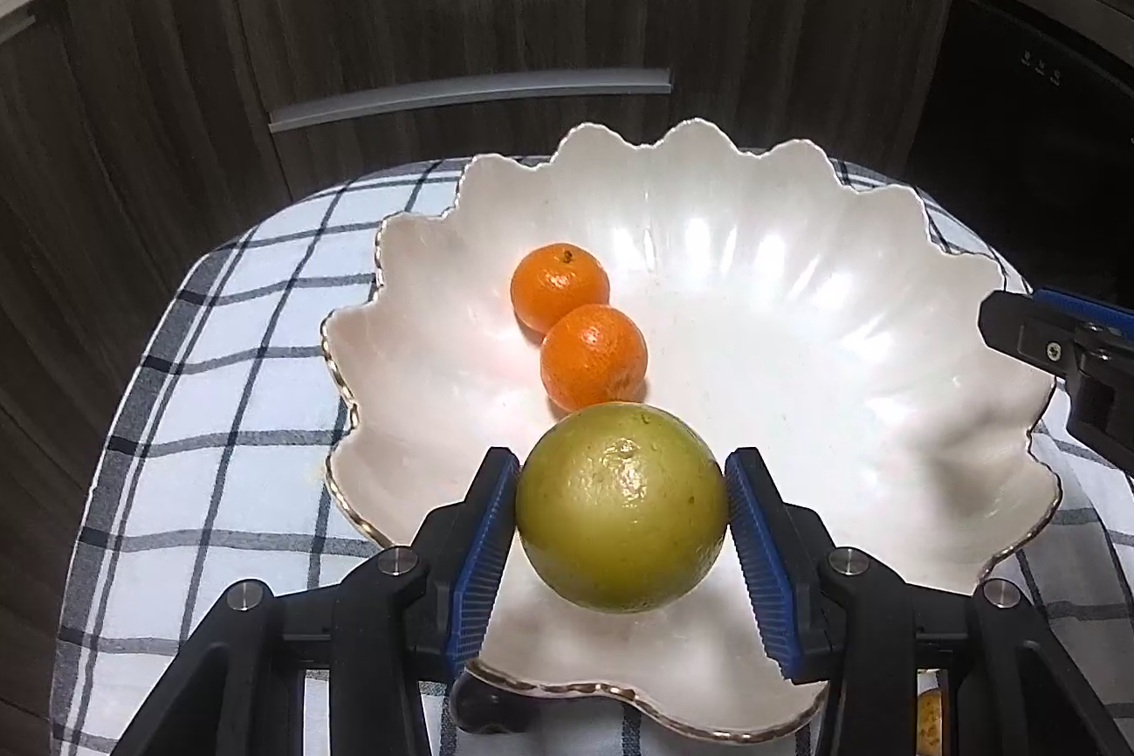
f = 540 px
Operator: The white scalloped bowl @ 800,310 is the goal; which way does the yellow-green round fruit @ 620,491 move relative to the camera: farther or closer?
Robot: farther
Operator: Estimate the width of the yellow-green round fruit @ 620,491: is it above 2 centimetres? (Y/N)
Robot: Y.
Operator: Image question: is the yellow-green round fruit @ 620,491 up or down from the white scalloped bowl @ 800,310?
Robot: down
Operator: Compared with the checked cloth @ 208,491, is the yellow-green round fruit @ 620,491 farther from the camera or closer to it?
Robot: closer
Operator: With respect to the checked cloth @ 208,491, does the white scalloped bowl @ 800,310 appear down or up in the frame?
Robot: up
